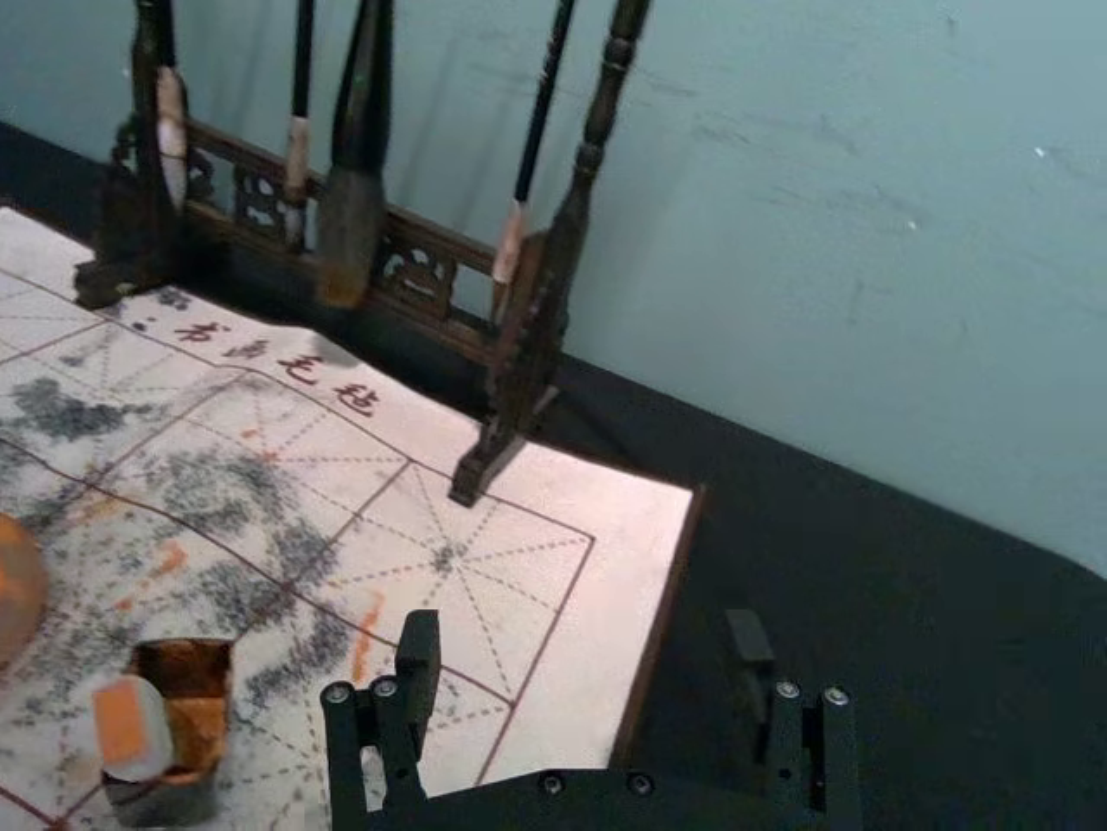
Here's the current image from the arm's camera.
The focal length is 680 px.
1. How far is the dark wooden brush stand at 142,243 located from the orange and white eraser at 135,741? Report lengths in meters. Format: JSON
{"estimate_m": 0.334}
